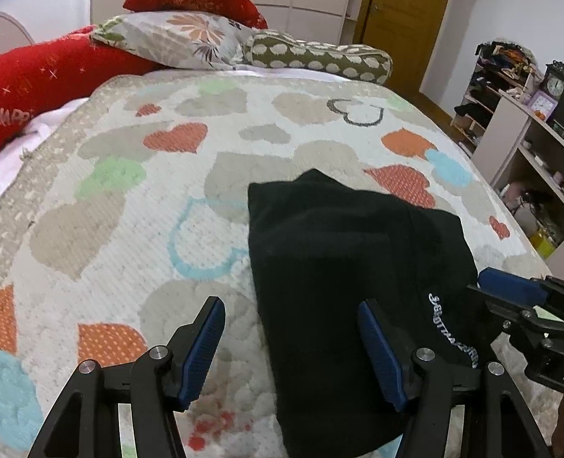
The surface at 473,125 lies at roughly 1.682 metres from the camera.
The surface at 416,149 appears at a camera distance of 0.366 metres.
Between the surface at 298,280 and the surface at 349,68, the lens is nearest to the surface at 298,280.
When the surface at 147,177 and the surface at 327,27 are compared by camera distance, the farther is the surface at 327,27.
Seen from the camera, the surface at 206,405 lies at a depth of 0.125 metres.
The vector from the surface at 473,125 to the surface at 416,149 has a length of 2.103 metres.
